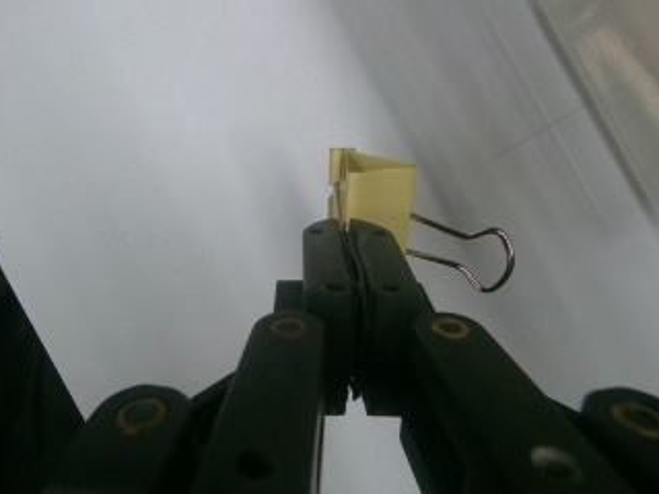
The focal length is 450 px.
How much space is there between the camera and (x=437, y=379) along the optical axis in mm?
64

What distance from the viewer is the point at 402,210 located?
12.1 centimetres

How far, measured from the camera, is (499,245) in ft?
0.602

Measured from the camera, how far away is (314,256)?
0.313ft

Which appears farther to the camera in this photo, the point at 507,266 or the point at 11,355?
the point at 11,355

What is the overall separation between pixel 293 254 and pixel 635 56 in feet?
0.503

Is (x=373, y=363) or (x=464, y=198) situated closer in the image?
(x=373, y=363)

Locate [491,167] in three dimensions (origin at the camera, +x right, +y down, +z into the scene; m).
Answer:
(0.065, -0.032, 0.182)

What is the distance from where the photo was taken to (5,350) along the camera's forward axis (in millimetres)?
270

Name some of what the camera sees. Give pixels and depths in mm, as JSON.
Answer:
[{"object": "yellow clip", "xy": [375, 190], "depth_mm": 116}]

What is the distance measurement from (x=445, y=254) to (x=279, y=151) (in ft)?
0.266

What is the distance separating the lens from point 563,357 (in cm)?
18.4

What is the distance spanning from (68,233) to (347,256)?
15.3cm

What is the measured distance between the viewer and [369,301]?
8.3 cm

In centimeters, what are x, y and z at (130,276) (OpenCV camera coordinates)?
(-8.8, 1.3, 19.4)

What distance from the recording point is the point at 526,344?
0.604 feet

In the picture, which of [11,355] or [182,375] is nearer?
[182,375]

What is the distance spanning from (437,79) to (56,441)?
0.297m
